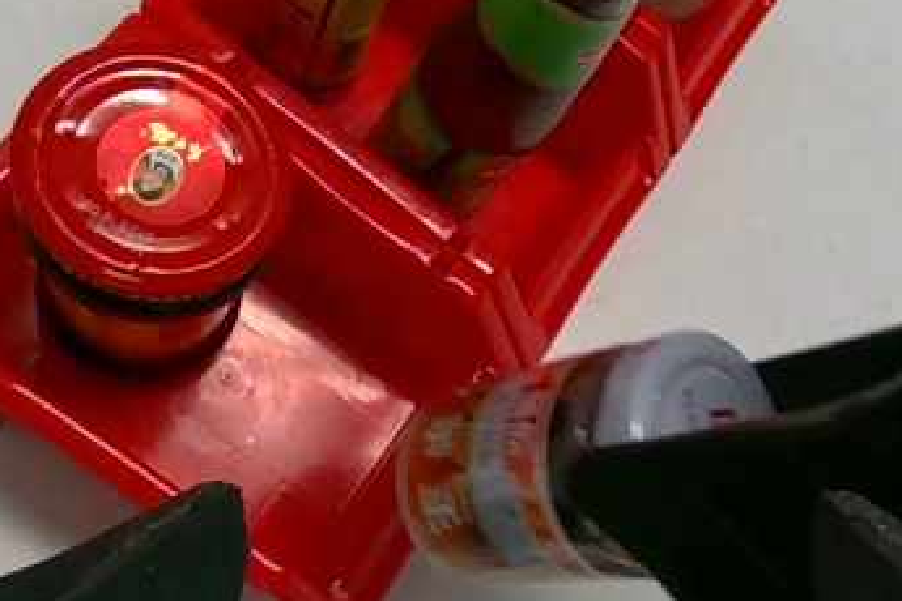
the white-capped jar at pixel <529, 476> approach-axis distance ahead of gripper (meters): 0.058
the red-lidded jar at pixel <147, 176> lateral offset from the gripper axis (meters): left by 0.094
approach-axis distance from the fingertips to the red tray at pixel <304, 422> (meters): 0.144
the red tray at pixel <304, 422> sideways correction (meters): left by 0.090
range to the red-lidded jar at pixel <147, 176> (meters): 0.245
